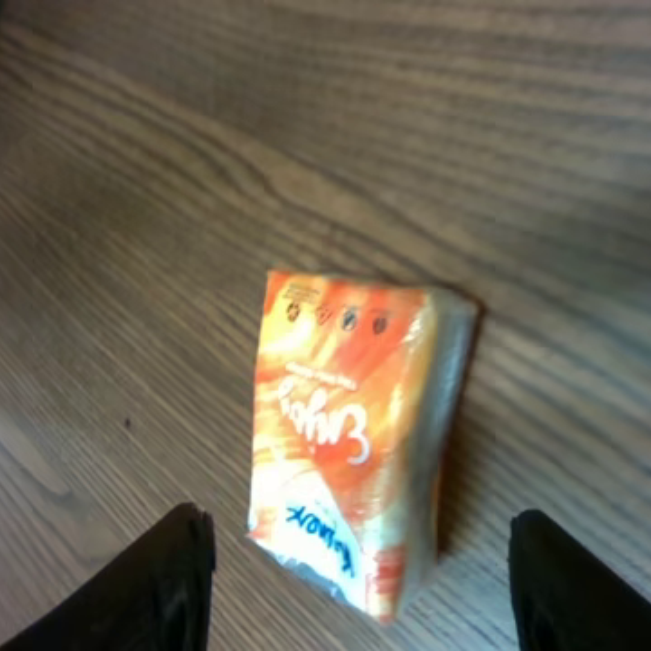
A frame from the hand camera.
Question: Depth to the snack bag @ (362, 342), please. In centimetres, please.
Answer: About 13.1 centimetres from the camera.

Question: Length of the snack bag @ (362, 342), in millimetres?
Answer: 73 millimetres.

